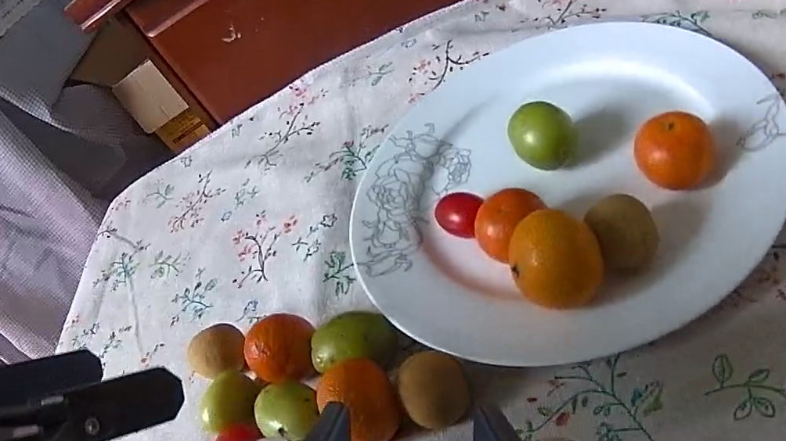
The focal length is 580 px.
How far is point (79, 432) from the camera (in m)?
0.15
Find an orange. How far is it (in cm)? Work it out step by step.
Pixel: (555, 253)
Edge pixels: (556, 209), (556, 308)
Span in the image = 308 - 209 = 99 px
Actual span: about 3.3 cm
Distance from the camera = focal length * actual span / span in the image = 580 * 3.3 / 99 = 19.3 cm
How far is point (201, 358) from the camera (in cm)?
26.4
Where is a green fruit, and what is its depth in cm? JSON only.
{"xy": [542, 137], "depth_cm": 23.6}
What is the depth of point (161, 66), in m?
0.41
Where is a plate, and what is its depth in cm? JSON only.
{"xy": [455, 299], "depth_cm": 22.7}
